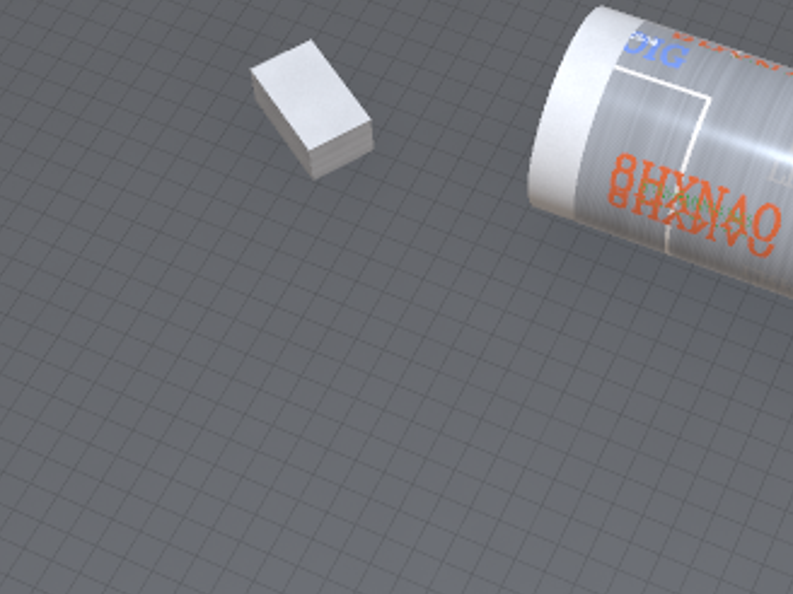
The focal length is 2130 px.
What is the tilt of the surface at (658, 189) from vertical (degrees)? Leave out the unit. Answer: 29
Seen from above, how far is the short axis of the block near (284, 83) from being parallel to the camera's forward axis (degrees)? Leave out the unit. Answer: 59
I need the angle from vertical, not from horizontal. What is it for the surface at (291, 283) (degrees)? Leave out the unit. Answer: 90
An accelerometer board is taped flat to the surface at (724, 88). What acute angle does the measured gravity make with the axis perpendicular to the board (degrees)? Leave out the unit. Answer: 3
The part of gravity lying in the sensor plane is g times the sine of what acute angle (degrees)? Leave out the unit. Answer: 32
